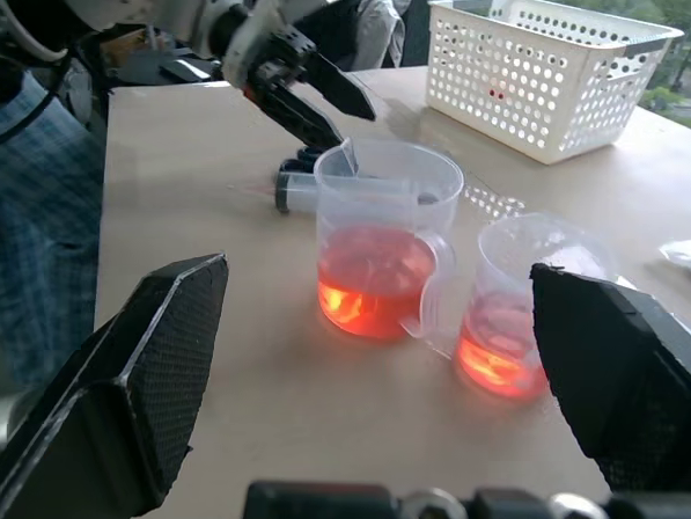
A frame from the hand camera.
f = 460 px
depth at the point at (x=103, y=255) (inches):
14
real distance the point at (x=68, y=211) to the point at (x=103, y=255) (inches):
14
the point at (x=372, y=145) distance from lens (inches):
12
depth to the point at (x=57, y=39) (inches):
13
